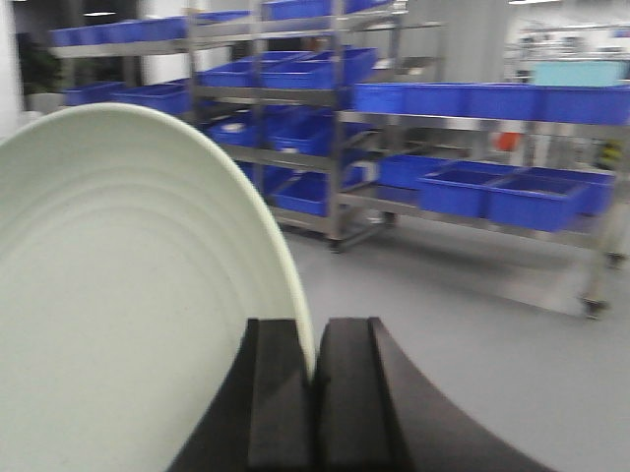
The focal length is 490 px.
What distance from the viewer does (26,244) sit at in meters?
0.186

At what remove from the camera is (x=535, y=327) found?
2091mm

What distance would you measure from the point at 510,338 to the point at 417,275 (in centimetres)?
62.3

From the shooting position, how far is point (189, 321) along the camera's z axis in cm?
15.9

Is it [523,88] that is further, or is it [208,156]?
[523,88]

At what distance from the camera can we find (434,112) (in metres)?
2.176

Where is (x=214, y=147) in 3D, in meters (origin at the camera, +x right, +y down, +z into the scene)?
(-0.030, -0.021, 0.144)

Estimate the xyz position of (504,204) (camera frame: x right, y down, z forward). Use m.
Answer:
(0.790, -0.066, 2.034)

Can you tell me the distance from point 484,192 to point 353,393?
2.124 m

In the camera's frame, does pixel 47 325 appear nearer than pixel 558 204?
Yes

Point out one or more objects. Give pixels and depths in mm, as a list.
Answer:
- pale mint-green plate (119,296): 170 mm

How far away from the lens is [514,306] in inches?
88.66

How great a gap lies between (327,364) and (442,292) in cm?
238.8

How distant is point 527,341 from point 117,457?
6.904 feet

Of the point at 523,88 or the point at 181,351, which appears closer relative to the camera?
the point at 181,351

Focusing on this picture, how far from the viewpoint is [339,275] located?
261.4 cm

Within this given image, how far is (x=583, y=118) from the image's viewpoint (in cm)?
185.6

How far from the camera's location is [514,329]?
6.843 ft
